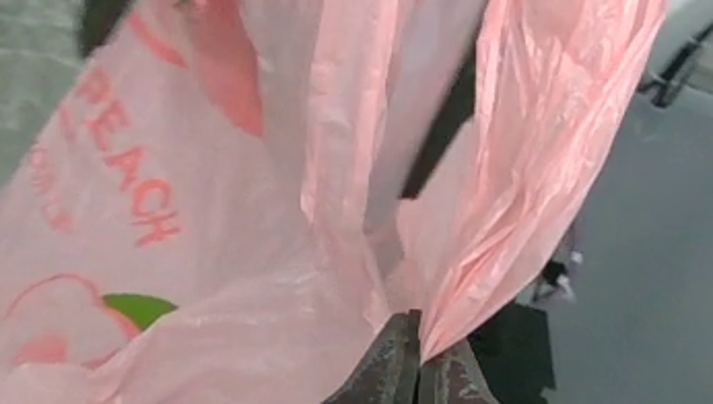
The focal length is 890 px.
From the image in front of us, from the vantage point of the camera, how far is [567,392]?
0.61m

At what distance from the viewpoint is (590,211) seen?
0.74m

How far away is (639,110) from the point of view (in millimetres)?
865

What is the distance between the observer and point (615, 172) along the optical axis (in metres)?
0.79

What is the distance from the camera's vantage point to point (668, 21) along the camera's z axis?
1.671ft

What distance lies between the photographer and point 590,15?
0.438ft

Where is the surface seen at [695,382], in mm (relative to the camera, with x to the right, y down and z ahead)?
(263, 139, 657)

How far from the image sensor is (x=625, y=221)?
74.9 cm

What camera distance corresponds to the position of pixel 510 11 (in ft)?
0.46

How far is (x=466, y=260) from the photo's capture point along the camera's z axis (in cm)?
13.5

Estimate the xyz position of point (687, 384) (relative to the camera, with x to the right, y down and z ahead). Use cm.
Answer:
(25.4, 14.0, 65.3)

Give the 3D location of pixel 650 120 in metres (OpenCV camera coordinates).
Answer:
(0.294, -0.081, 0.862)

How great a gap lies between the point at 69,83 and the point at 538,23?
547mm
